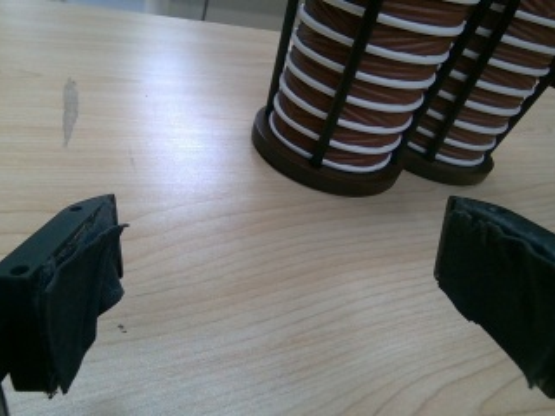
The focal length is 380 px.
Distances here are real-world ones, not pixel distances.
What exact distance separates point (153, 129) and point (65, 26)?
197 mm

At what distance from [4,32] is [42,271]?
0.344 m

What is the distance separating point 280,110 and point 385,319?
0.141m

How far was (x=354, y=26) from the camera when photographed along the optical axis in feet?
0.628

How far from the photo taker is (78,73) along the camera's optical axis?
0.902 ft

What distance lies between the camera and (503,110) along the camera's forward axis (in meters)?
0.265

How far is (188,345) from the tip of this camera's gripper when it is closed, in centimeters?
5.8

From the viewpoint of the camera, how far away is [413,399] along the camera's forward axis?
5.72 inches

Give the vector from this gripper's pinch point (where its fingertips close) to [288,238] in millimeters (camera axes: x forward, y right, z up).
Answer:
(83, 7, -8)

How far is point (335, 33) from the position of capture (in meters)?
0.196

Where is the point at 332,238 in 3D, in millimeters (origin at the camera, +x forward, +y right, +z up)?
(206, 29, -16)

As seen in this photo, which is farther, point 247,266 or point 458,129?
point 458,129

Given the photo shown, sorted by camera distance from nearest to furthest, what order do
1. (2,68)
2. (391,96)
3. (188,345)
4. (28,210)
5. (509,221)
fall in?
(509,221) < (188,345) < (28,210) < (391,96) < (2,68)

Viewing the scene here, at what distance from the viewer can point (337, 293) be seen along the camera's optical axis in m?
0.176

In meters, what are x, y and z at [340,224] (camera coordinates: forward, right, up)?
(0.217, 0.035, -0.009)

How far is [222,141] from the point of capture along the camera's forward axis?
9.99 inches

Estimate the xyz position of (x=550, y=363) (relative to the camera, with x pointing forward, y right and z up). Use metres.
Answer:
(0.071, 0.048, -0.028)

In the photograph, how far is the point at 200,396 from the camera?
124 mm

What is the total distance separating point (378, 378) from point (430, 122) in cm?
19.2

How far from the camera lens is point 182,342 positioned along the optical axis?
0.136 metres

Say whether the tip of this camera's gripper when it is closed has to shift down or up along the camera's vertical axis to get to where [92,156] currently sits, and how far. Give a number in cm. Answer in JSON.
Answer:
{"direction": "up", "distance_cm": 3.7}

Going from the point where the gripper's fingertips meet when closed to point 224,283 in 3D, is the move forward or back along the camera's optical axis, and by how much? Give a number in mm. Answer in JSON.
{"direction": "forward", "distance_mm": 49}

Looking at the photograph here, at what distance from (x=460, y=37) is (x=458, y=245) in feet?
0.577

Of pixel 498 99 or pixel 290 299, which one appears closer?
pixel 290 299

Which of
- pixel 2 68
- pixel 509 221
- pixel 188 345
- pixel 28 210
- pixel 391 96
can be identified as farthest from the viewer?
pixel 2 68

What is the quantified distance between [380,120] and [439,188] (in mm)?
92

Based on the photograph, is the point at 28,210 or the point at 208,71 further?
the point at 208,71
